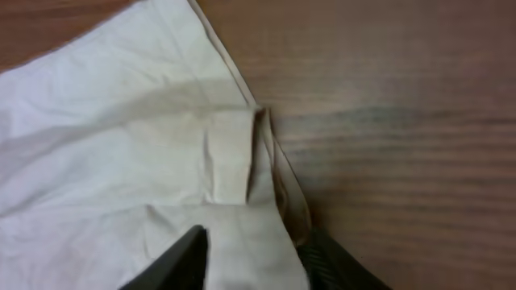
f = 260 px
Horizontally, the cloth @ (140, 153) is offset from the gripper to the left.
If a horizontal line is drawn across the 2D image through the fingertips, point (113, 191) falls above it.
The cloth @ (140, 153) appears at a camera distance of 23.1 centimeters.
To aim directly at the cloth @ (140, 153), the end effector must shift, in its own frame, down.
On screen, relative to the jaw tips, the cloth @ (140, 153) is higher.
